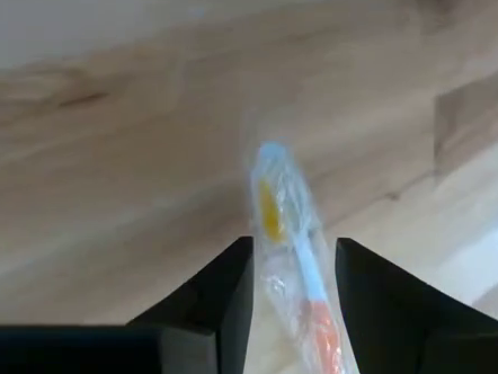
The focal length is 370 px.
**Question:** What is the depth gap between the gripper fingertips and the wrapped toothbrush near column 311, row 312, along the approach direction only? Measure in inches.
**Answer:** around 0.9 inches

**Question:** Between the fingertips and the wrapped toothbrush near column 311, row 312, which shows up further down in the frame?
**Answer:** the wrapped toothbrush near column 311, row 312

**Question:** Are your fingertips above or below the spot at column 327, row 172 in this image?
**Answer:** below

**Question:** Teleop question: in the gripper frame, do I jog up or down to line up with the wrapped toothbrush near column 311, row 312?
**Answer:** down

